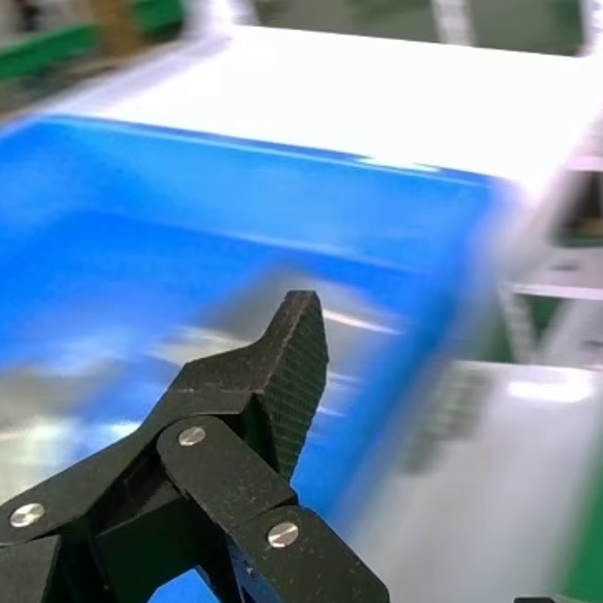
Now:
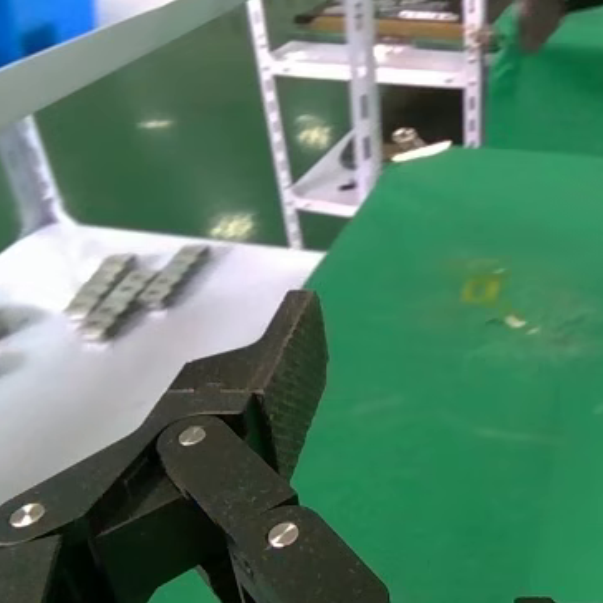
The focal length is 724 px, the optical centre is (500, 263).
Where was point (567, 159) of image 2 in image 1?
out of view
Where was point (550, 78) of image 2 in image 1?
out of view
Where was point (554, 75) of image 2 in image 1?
out of view
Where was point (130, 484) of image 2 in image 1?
on the gripper
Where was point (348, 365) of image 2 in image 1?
out of view
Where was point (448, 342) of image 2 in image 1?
out of view
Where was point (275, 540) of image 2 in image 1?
on the gripper
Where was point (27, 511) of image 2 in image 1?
on the gripper
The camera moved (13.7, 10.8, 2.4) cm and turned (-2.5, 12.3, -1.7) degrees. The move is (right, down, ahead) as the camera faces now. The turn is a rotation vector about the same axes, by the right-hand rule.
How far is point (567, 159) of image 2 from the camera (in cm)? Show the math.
Same point in image 1: out of view, so can't triangulate
Estimated depth ≈ 87.0 cm
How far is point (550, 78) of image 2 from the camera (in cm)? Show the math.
Same point in image 1: out of view, so can't triangulate
Estimated depth ≈ 135.7 cm
